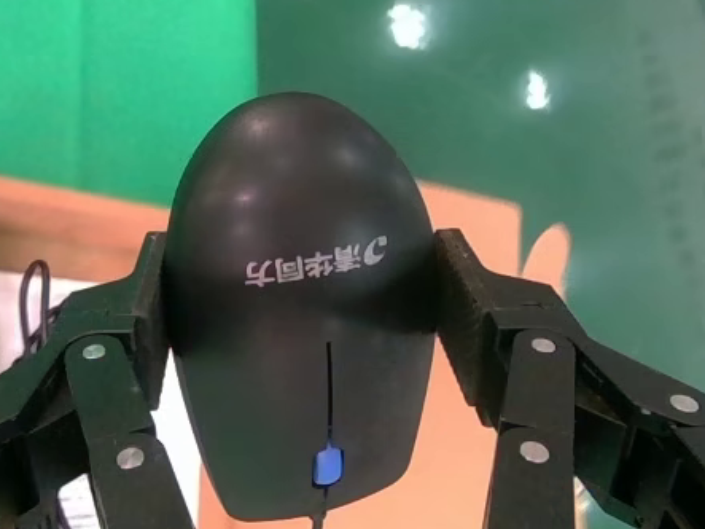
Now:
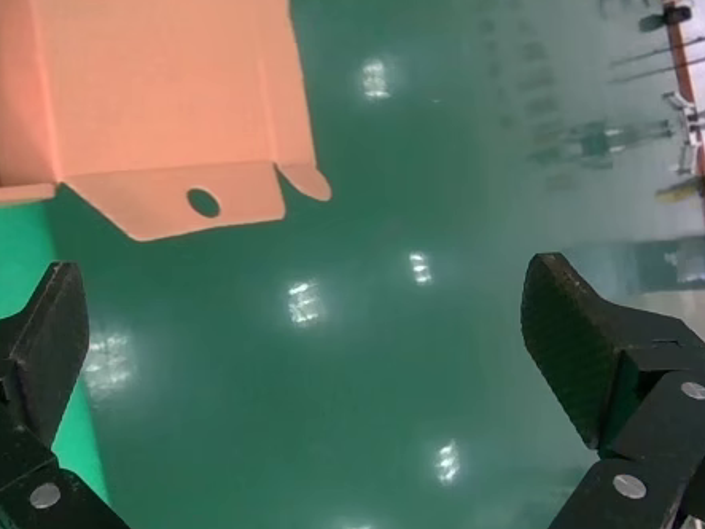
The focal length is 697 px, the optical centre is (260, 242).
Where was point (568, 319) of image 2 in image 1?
on the gripper
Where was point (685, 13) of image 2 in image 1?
out of view
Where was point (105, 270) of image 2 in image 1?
out of view
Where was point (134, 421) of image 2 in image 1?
out of view
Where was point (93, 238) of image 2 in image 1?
out of view
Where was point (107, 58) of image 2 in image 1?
out of view
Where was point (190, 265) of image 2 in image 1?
out of view
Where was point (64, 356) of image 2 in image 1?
on the gripper
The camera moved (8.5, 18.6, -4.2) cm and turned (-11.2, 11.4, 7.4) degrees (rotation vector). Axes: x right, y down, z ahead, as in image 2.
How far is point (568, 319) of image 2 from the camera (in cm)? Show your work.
In image 1: it moves with the camera, so can't triangulate
Depth ≈ 12.8 cm
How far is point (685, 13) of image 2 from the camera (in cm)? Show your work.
In image 1: out of view, so can't triangulate
Depth ≈ 447.4 cm
